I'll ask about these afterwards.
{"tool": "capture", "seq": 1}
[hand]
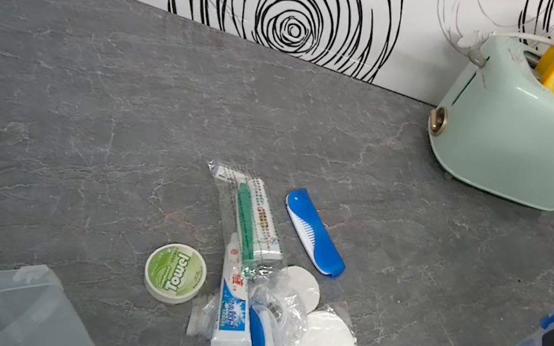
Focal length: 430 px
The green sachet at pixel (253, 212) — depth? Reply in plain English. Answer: That's 40.8 centimeters.
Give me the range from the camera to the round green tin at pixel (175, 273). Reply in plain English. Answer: About 37.2 centimeters.
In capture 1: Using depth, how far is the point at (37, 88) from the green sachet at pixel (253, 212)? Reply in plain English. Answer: Best guess: 22.5 centimeters.
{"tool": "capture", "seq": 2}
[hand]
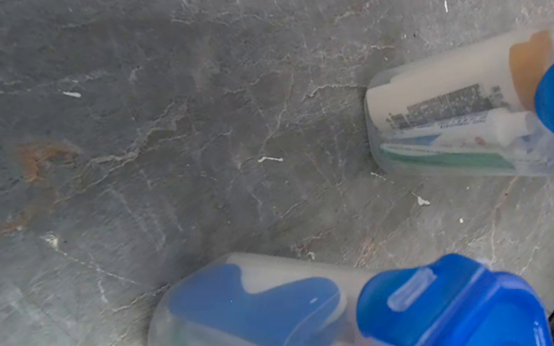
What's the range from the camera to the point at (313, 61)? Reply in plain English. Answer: Looks like 25.6 centimeters.
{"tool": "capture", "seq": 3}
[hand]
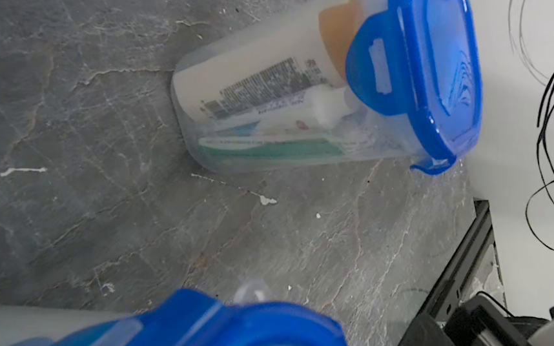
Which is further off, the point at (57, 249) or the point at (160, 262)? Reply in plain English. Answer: The point at (160, 262) is more distant.
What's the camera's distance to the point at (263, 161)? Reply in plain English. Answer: Maybe 23.0 centimeters.
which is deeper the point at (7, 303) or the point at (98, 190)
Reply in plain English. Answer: The point at (98, 190) lies farther out.
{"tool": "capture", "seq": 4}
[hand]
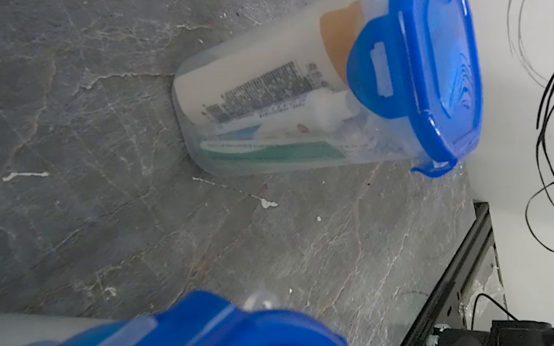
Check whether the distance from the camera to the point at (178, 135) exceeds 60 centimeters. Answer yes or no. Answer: no
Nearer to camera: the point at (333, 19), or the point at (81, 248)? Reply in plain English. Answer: Going with the point at (333, 19).
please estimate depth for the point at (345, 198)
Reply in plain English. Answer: Estimated at 36.3 centimeters.
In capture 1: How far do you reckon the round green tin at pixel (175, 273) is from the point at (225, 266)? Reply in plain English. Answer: I'd say 3.8 centimeters.
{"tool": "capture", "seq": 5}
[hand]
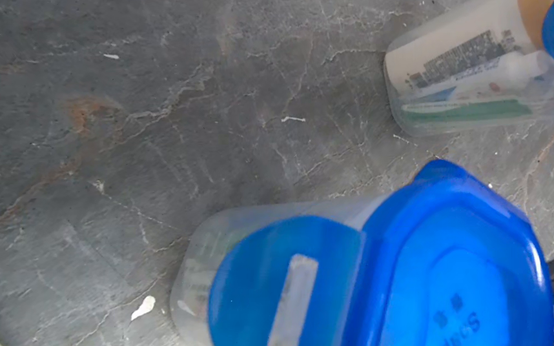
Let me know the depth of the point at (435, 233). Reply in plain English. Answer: 9.7 centimeters from the camera.
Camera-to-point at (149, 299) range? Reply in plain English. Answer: It's about 21.1 centimeters away.
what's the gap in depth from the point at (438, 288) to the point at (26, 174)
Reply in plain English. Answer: Estimated 9.8 centimeters.
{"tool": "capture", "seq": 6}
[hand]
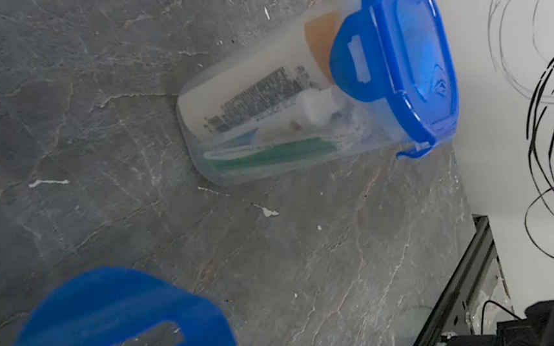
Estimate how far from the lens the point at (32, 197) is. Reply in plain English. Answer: It's roughly 21.2 centimeters from the lens.
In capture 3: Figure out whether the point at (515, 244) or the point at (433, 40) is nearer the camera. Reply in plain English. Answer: The point at (433, 40) is nearer.
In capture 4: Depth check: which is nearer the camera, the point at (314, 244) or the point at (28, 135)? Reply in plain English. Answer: The nearer one is the point at (28, 135).
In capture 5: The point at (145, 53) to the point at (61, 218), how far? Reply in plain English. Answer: It comes to 7.6 centimeters.
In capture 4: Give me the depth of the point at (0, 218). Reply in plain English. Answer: Close to 19.1 centimeters.
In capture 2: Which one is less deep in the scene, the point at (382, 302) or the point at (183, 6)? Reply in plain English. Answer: The point at (382, 302) is nearer the lens.
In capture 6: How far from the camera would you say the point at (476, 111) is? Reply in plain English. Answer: The depth is 63.1 centimeters.
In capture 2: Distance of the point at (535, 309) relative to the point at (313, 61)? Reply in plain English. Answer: Looks like 18.4 centimeters.
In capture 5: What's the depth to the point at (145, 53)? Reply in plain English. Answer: Roughly 21.7 centimeters from the viewpoint.
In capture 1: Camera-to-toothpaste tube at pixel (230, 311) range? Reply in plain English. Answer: That's 34.9 centimeters.
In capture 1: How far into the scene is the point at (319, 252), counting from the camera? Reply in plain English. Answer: That's 42.6 centimeters.
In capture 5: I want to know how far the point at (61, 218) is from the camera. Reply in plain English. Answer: 19.8 centimeters.
